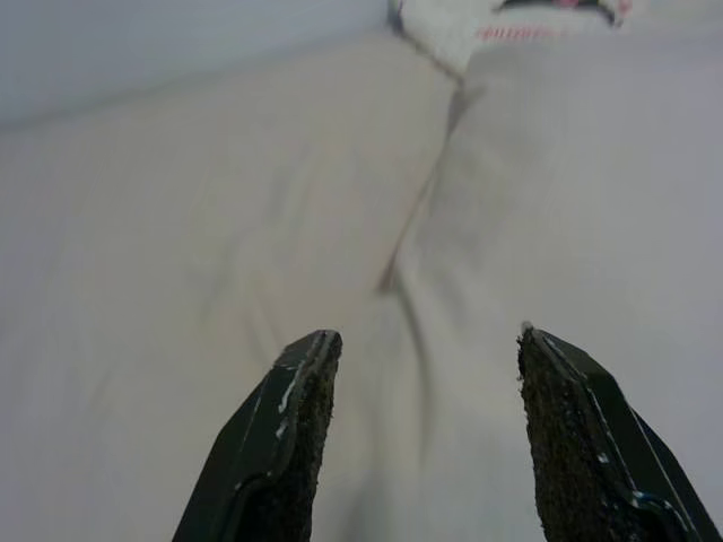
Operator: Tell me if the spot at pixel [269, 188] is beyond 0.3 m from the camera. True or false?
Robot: true
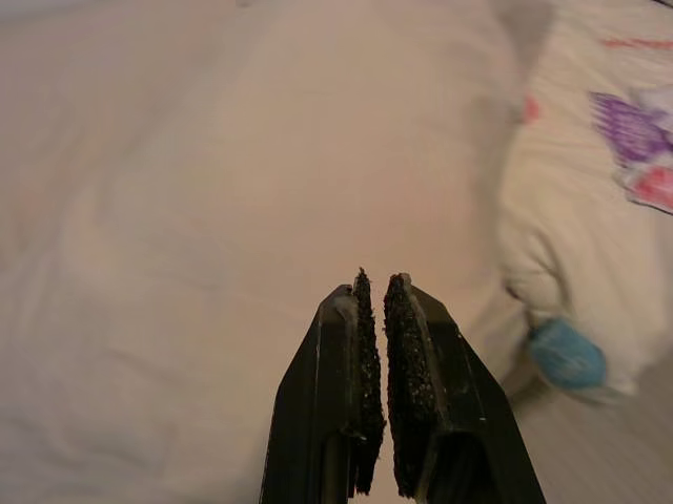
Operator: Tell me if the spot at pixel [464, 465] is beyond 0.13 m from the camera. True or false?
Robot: false
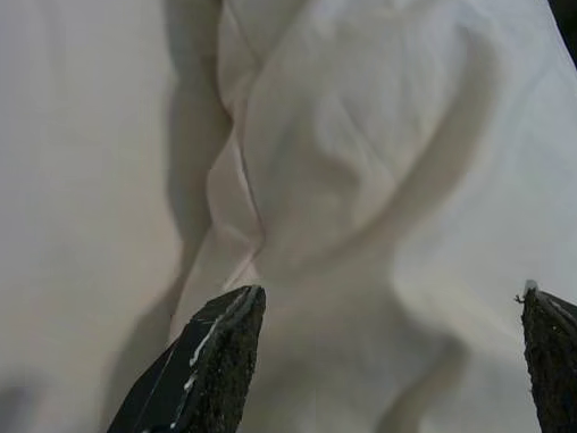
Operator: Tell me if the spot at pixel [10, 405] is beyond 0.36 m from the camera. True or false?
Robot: false
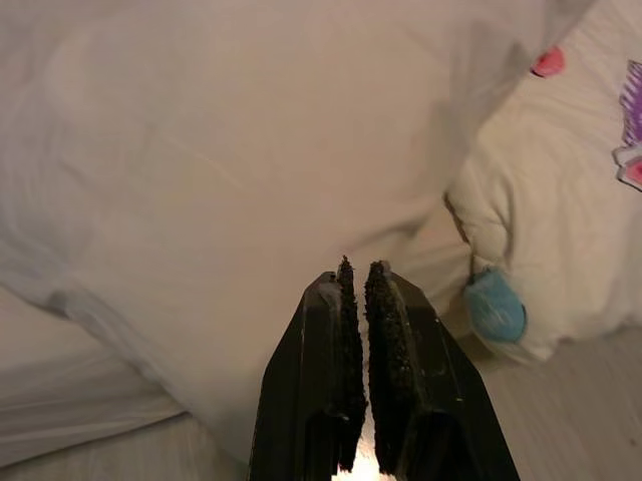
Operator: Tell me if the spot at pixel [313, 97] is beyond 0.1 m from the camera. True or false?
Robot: true
